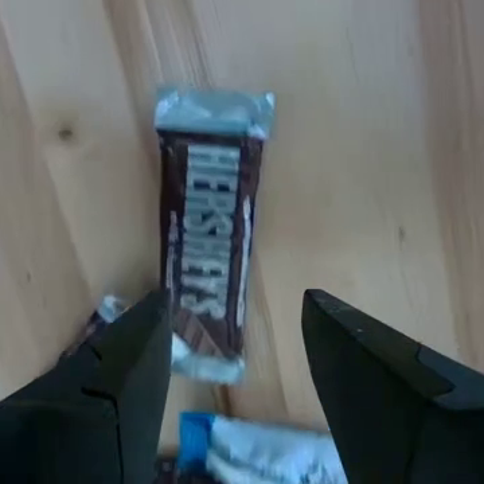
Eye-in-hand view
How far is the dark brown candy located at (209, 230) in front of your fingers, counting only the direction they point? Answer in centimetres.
2
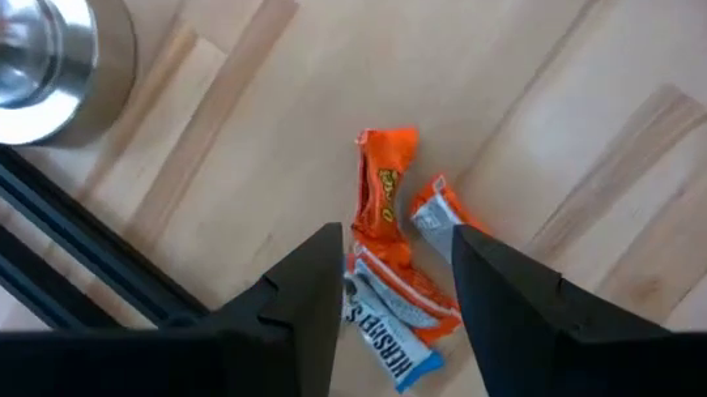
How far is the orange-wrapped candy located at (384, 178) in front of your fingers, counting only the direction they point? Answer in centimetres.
12
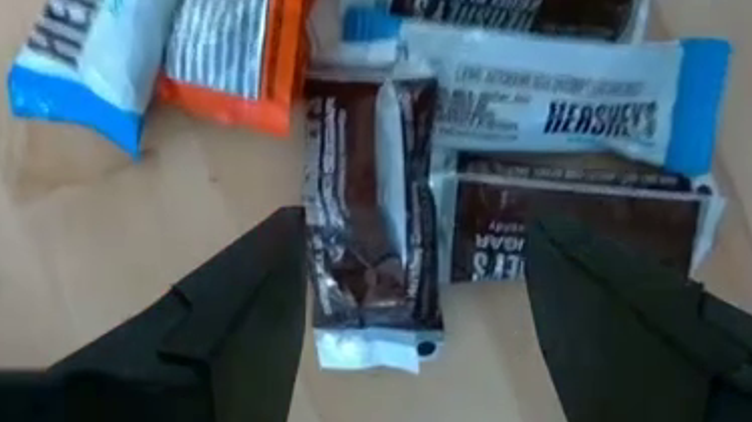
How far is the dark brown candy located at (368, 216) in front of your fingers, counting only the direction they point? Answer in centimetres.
3
